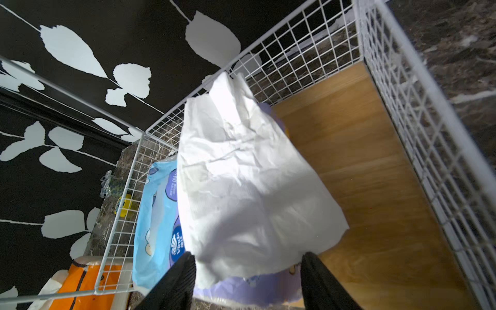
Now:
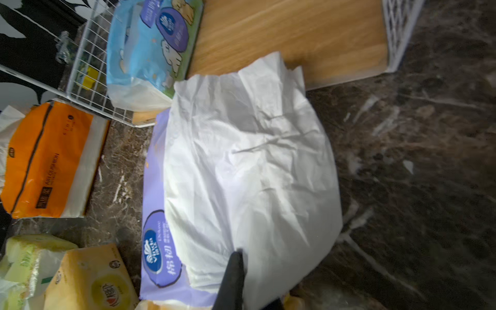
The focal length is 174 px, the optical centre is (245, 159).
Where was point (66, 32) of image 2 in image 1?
[109, 171]
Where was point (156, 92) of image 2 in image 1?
hidden
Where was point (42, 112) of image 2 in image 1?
[77, 279]
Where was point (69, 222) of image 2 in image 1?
out of view
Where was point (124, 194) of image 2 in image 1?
out of view
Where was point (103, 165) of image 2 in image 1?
out of view
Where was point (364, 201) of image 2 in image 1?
out of view
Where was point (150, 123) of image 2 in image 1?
hidden
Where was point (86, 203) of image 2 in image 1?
out of view
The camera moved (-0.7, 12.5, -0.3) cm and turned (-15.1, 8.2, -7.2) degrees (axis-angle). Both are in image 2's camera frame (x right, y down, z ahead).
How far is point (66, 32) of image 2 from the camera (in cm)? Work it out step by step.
In image 1: (109, 171)
Lens distortion: small, but non-square pixels can throw off triangulation
Estimated depth ≈ 36.1 cm
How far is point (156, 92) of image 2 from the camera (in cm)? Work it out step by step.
In image 1: hidden, so can't triangulate
Estimated depth ≈ 17.8 cm
